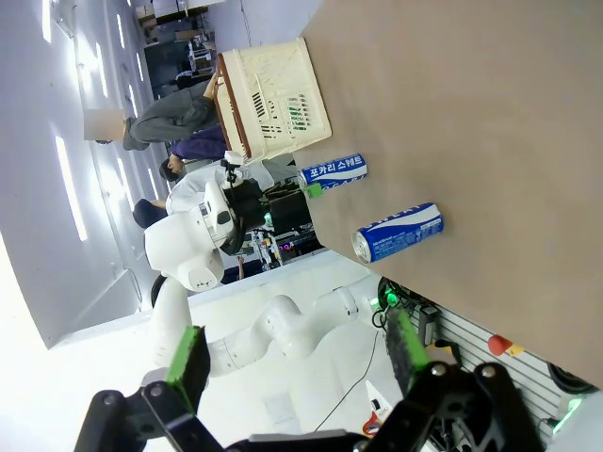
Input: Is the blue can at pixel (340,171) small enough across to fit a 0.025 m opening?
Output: nope
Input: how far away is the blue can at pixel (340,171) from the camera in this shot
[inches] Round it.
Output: It's roughly 25 in from the lens.
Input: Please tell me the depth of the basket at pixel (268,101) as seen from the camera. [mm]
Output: 710 mm from the camera.
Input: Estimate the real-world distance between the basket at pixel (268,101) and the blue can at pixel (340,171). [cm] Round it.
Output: Straight line: 24 cm.
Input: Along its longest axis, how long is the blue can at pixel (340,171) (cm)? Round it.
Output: About 14 cm.
